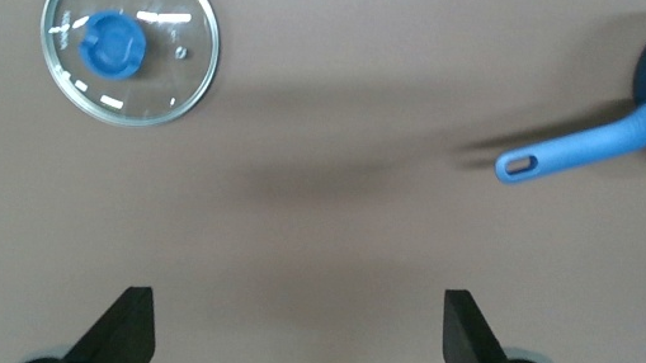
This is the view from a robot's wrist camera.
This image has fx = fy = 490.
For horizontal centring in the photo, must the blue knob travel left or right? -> right
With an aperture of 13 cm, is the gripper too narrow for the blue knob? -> no
